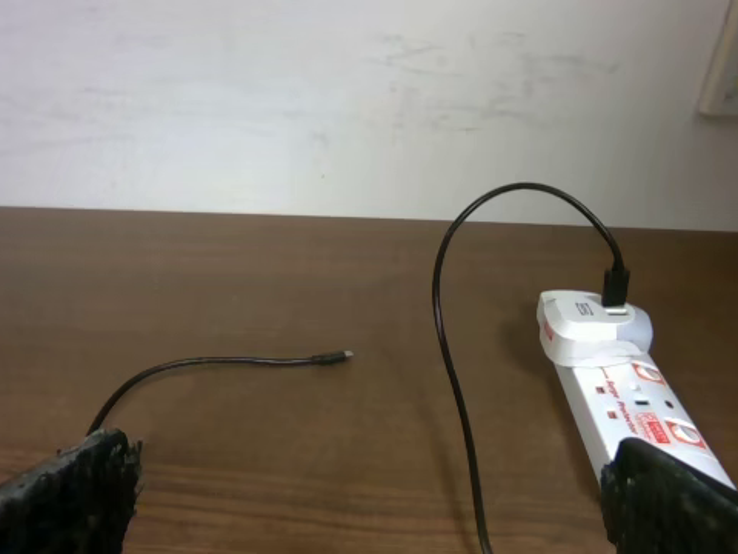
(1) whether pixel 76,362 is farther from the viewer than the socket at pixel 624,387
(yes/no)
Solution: Yes.
